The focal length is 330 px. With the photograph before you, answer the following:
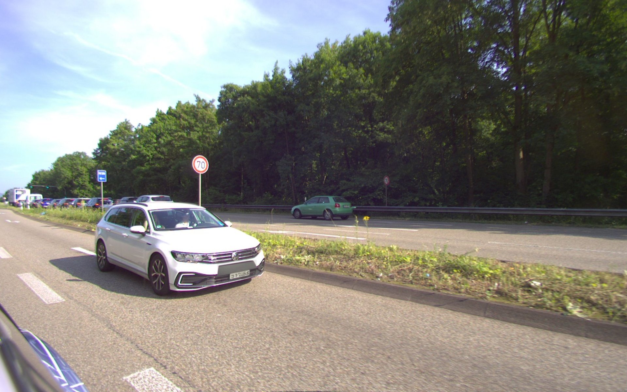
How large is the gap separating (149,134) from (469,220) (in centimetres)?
4873

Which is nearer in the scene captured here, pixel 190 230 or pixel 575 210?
pixel 190 230

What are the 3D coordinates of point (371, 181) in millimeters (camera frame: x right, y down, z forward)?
(4652, -945, 23956)

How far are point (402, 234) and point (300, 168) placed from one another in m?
17.4

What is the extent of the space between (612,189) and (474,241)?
41.4ft

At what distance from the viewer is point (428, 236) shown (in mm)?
10067

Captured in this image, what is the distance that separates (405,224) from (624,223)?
31.6ft

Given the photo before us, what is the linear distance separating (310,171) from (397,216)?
31.6ft

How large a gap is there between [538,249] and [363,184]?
16.4 meters

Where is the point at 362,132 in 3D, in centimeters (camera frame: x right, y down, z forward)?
(471, -533, 2862)

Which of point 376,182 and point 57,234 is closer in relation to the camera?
point 57,234

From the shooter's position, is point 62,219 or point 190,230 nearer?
point 190,230

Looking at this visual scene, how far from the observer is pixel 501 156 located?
141ft

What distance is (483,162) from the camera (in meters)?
21.9

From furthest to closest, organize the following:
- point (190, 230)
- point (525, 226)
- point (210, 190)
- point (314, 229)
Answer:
point (210, 190) → point (525, 226) → point (314, 229) → point (190, 230)

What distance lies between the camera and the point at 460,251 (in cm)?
747

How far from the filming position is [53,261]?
27.3 ft

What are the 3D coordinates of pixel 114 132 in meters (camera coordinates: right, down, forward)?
(-37.81, -11.76, 63.46)

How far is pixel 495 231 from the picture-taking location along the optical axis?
1187cm

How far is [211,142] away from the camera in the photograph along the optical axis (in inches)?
1932

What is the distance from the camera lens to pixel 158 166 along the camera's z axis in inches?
1982

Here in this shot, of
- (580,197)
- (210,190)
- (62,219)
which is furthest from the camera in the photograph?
(210,190)

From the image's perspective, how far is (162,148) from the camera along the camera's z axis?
51.9m
